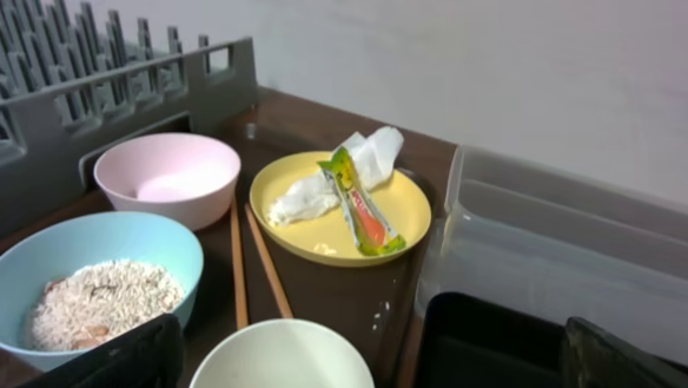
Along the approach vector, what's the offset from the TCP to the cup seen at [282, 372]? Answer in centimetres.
About 8cm
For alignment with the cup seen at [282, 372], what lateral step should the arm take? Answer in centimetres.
Left: 5cm
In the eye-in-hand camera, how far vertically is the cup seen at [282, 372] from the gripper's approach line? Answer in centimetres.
Down: 10cm
